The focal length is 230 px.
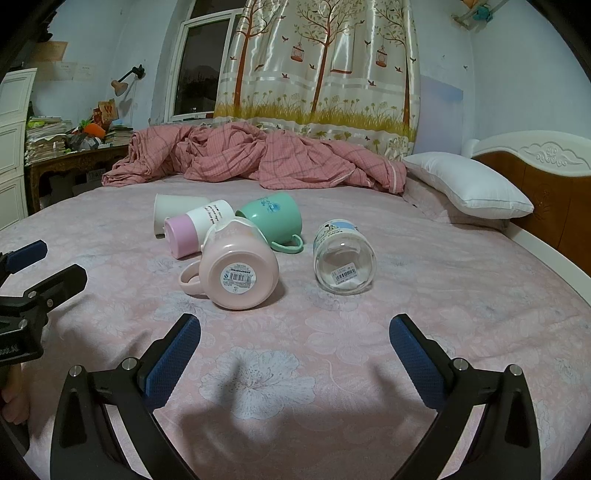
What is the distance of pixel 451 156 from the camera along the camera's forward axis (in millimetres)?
753

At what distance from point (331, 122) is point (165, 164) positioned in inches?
36.47

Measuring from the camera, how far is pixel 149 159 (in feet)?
2.81

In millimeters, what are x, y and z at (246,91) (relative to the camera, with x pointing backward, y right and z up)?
(-1100, -299, 947)

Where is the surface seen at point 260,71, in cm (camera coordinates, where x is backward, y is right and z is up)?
(-101.7, -21.0, 104.3)

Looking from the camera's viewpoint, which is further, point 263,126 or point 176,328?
point 263,126

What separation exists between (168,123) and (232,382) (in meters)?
1.90

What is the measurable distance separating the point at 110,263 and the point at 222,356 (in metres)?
0.26

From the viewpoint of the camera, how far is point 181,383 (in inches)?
5.37

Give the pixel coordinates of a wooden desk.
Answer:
(74, 163)

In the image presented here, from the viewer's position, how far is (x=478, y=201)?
0.56 metres

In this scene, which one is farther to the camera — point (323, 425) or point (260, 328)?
point (260, 328)

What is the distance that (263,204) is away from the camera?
1.194ft

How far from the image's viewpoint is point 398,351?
0.10 metres

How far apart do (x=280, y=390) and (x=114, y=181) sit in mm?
1196

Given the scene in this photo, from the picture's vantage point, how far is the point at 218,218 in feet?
1.12

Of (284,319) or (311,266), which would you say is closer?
(284,319)

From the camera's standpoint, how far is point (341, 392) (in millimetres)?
146
